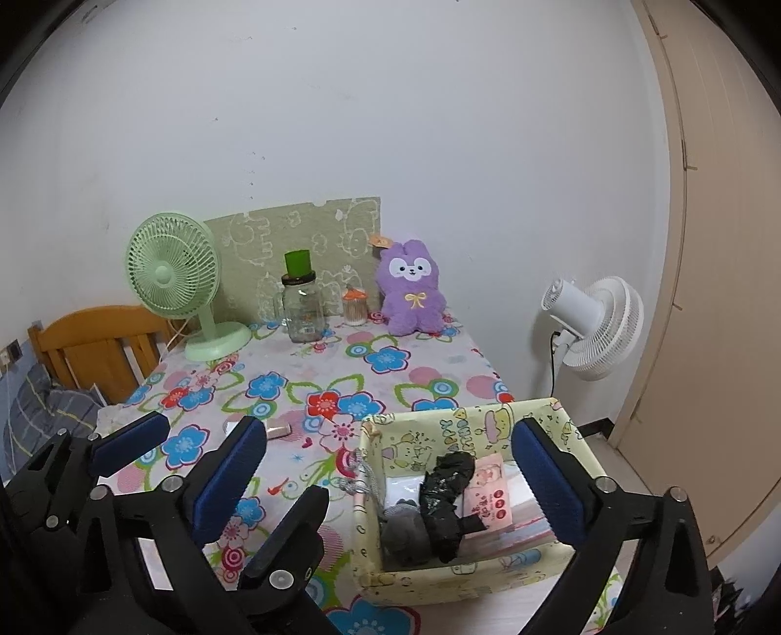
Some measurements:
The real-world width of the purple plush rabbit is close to 11.9 cm.
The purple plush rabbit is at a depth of 62.7 cm.
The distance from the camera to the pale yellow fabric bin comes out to 27.5 cm.
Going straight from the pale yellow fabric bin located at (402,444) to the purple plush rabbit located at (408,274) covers 42.3 cm.
